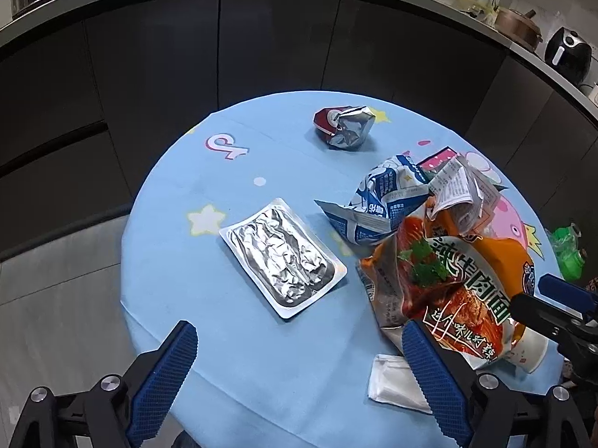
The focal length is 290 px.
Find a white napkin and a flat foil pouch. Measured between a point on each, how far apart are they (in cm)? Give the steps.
White napkin: pixel (395, 385), depth ≈ 18.9 cm
Flat foil pouch: pixel (284, 258), depth ≈ 23.5 cm
Gap in the image plane ≈ 12.6 cm
Depth gap = 23.5 − 18.9 = 4.6 cm
Total distance = √(gap in the image plane² + depth gap²) = √(12.6² + 4.6²) = 13.4 cm
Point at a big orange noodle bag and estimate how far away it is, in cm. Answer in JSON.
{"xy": [459, 290], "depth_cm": 19.6}
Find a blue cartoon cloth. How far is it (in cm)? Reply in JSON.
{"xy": [264, 378], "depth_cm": 18.7}
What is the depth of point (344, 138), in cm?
34.0
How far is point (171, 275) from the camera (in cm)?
22.2
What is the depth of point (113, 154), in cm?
70.3
